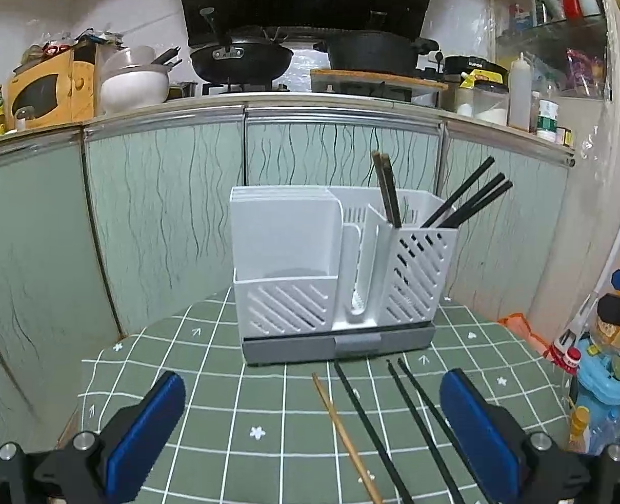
[request] What distance is pixel column 112, row 294 from the camera at (m)?
[reply] 0.827
[request] If I'm looking through this camera, how far away is pixel column 469, row 417 (m)?
[reply] 0.077
[request] Which is nearer in depth, pixel column 343, row 145 or pixel column 137, row 321?
[reply] pixel column 343, row 145
[request] Where along the depth axis is pixel column 539, row 192, counting from the camera (m)?
[reply] 0.698
[request] checking depth order, pixel column 166, row 70 or pixel column 276, row 44 nearer the camera?
[reply] pixel column 166, row 70
[request] Can you measure pixel column 112, row 294 to pixel column 343, row 145 (m)?
[reply] 0.783
